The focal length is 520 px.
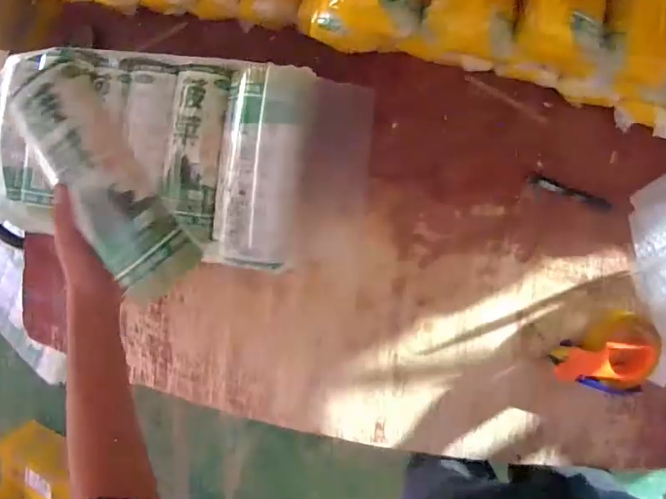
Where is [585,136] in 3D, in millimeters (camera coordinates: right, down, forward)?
(358, -161, 657)

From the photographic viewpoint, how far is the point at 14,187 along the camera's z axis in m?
0.668

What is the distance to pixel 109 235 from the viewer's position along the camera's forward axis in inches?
17.31

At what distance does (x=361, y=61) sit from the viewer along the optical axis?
71.1cm

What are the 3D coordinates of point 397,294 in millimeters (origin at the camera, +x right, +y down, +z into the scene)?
(94, 66, 749)

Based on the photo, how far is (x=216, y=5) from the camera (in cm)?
67.6

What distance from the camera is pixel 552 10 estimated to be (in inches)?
16.92

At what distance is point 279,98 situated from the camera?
582mm

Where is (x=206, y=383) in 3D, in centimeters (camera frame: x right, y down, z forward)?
(-21.6, 22.3, 82.4)

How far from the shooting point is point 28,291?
86.9 cm

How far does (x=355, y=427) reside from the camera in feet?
2.557

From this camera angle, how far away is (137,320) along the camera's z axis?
832 millimetres
